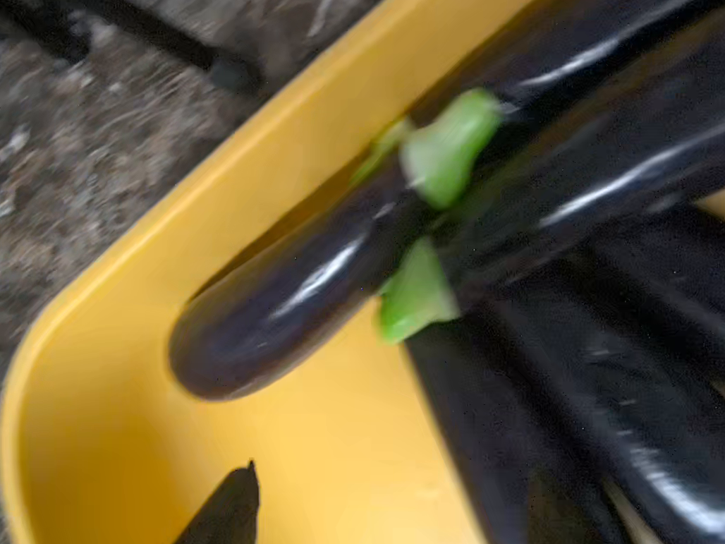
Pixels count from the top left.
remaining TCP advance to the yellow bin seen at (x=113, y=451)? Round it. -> 7 centimeters
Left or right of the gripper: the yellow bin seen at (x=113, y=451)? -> left
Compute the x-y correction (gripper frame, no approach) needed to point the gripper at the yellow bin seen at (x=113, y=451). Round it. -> left by 11 centimeters; down by 8 centimeters
